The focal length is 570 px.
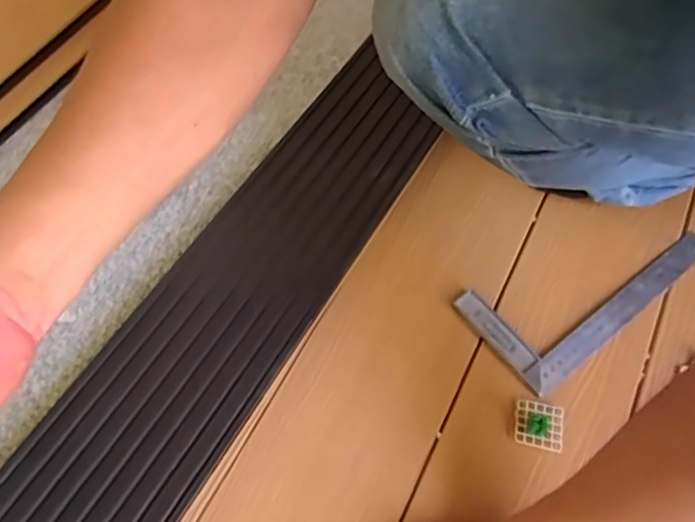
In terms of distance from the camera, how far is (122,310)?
2.008ft

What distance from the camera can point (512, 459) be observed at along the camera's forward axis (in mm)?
526

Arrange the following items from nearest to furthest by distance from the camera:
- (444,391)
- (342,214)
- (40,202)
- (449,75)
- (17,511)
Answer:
1. (40,202)
2. (449,75)
3. (17,511)
4. (444,391)
5. (342,214)

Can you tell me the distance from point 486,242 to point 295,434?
0.298m

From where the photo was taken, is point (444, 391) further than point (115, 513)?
Yes

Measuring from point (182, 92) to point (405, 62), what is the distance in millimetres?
139

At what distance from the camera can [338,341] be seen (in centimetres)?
57.1

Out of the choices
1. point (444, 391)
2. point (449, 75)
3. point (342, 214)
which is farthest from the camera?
point (342, 214)

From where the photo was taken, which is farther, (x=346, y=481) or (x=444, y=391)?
(x=444, y=391)

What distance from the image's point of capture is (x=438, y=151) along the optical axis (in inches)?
27.25

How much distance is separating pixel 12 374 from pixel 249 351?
24.4 centimetres

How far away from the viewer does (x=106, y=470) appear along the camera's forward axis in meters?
0.479

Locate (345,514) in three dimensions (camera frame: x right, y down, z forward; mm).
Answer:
(-2, 218, 493)

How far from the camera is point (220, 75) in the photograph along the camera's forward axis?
0.347 metres

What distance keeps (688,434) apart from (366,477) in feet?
0.894

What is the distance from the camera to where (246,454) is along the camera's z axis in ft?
1.690

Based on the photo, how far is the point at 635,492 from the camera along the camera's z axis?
34.8 centimetres

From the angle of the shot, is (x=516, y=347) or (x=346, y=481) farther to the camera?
(x=516, y=347)

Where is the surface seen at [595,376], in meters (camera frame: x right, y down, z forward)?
(0.245, 0.114, 0.571)

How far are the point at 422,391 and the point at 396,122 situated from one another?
0.324 m

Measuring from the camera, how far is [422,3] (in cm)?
33.4

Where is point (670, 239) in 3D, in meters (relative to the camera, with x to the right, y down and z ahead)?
(0.365, -0.024, 0.656)

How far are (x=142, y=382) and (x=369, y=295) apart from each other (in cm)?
23.7
